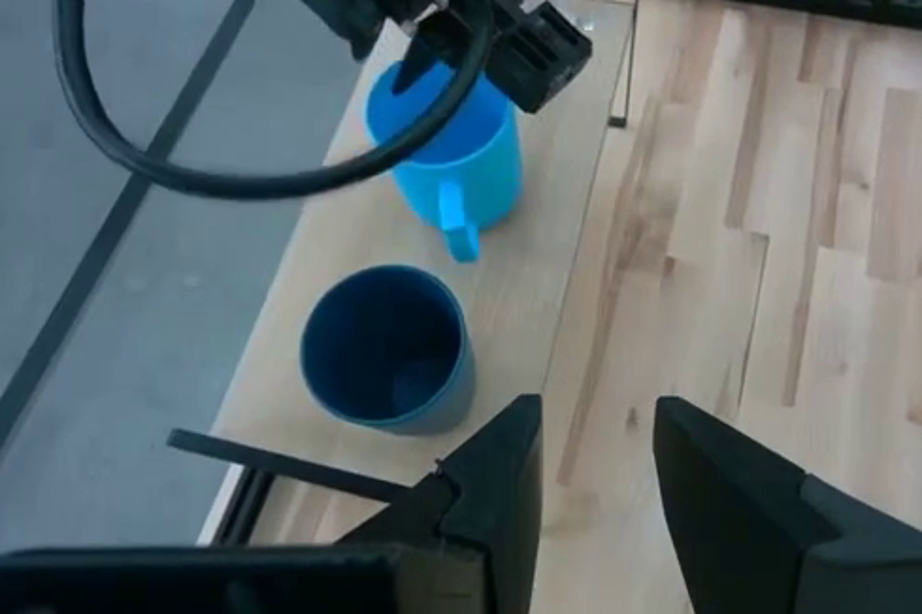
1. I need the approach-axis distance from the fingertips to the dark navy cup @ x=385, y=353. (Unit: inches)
About 9 in.
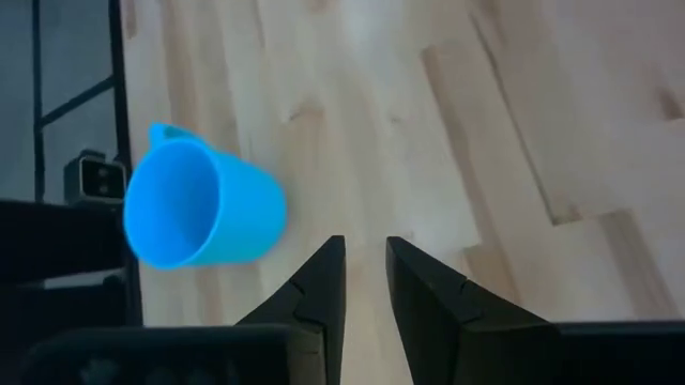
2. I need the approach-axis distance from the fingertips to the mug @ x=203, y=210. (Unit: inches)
About 7 in.
